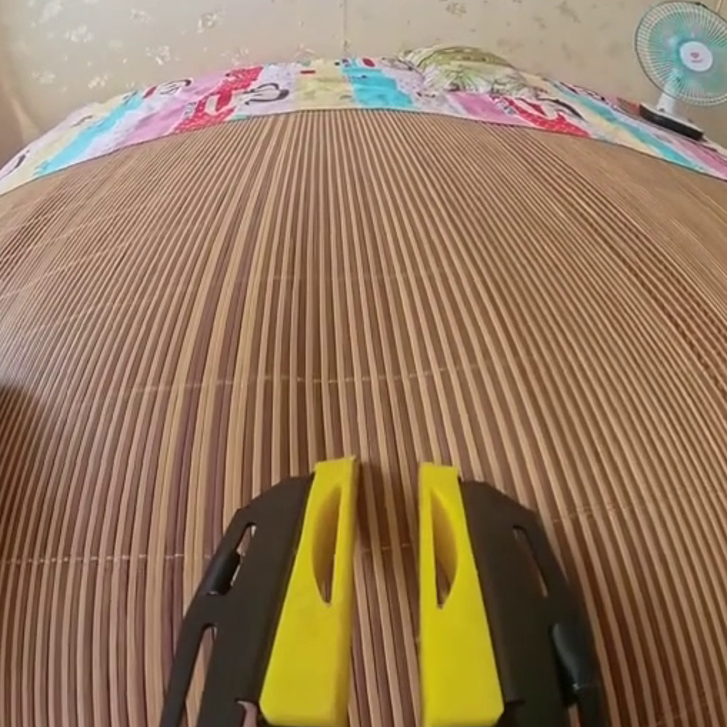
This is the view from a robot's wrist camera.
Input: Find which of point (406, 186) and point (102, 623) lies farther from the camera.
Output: point (406, 186)
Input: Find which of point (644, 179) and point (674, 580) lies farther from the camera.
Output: point (644, 179)
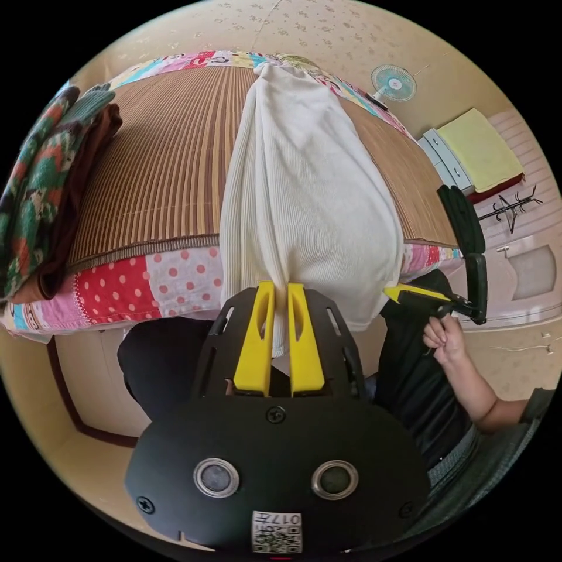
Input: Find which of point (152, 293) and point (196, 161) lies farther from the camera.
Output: point (196, 161)
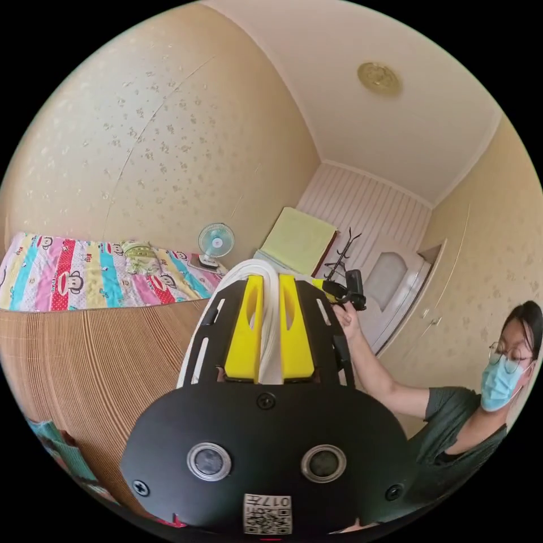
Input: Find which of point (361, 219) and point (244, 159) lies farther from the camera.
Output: point (361, 219)
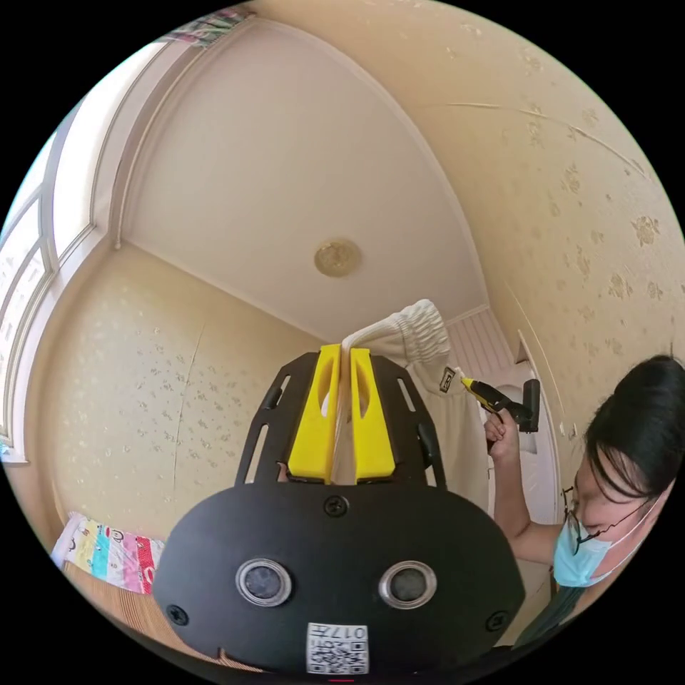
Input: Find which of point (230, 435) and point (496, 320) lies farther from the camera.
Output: point (496, 320)
